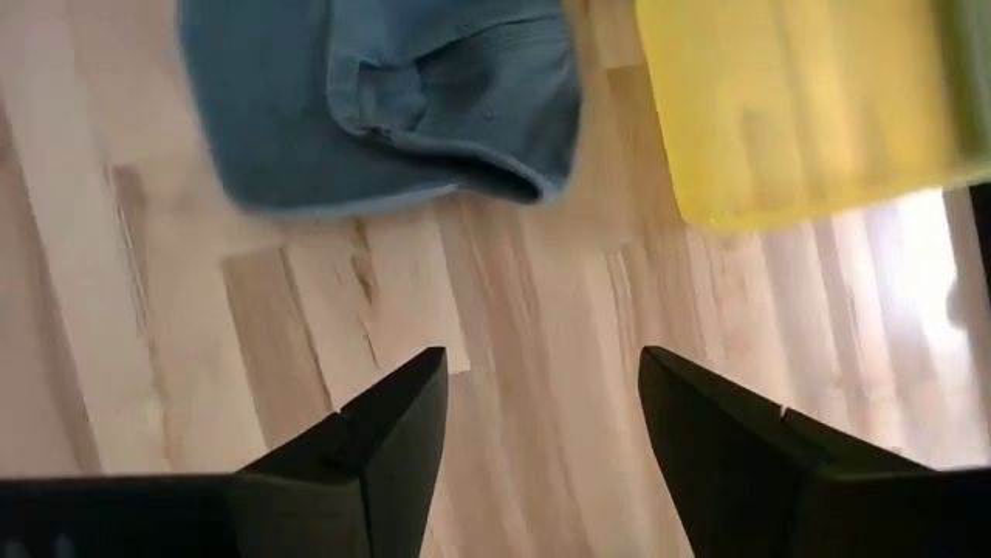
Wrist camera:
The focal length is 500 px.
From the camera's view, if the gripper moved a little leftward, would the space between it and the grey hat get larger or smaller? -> Smaller.
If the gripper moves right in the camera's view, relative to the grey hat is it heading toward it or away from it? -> Away from it.
